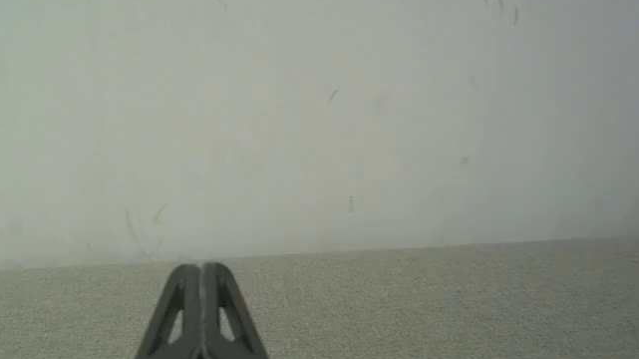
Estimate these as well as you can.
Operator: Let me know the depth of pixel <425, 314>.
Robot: 35.0 centimeters
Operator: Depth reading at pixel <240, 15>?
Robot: 46.4 centimeters
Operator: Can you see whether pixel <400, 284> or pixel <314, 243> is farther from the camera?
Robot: pixel <314, 243>
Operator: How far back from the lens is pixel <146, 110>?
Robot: 48.1 centimeters
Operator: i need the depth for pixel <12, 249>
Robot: 51.3 centimeters
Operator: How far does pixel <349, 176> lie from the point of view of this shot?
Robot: 55.2 centimeters
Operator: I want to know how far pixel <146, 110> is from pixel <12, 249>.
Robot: 23.9 centimeters
